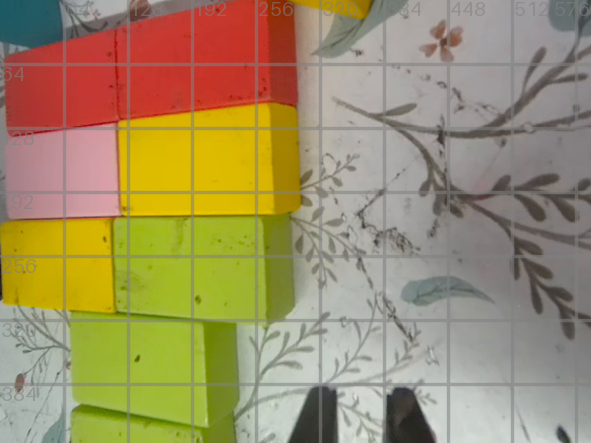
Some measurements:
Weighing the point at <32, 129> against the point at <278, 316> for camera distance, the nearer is the point at <278, 316>.
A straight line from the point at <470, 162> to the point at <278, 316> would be seven centimetres long.
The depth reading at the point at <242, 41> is thirteen centimetres.
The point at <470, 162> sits twelve centimetres from the camera.
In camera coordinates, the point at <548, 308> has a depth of eleven centimetres.
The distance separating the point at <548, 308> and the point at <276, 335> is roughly eight centimetres.
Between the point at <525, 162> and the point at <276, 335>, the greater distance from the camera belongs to the point at <276, 335>.
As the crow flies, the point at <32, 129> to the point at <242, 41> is ten centimetres.
